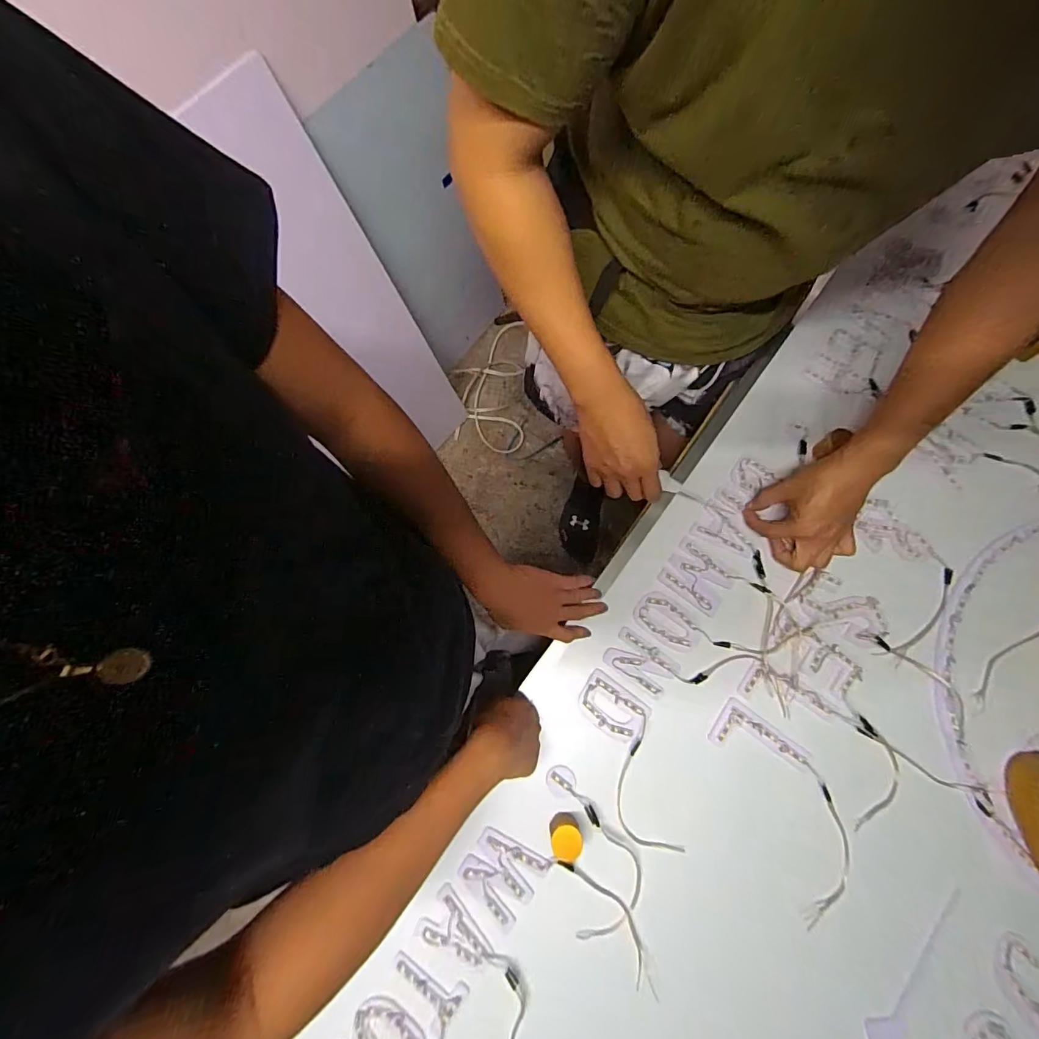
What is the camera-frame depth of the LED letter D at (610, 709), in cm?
56.3
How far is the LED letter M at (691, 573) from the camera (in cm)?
60.2
